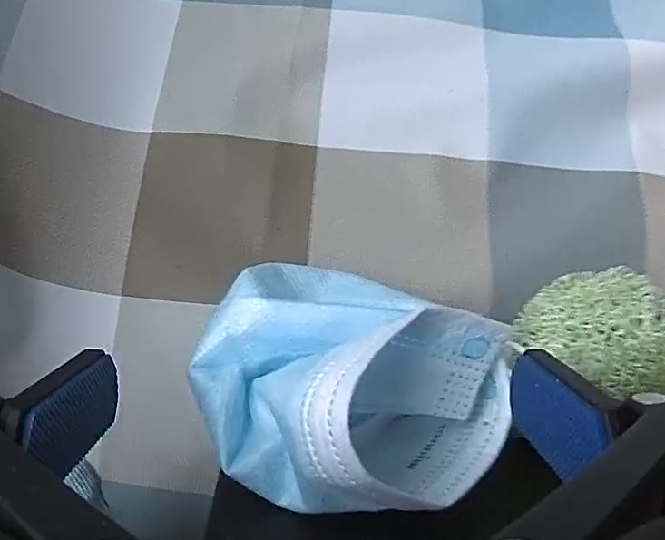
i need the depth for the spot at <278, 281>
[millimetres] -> 175 mm
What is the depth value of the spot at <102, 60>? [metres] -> 0.243 m
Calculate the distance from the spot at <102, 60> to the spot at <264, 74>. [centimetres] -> 6.4 cm
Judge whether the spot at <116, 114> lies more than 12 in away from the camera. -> nope
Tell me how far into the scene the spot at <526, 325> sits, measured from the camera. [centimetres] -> 19.5 cm
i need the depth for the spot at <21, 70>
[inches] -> 8.9 in
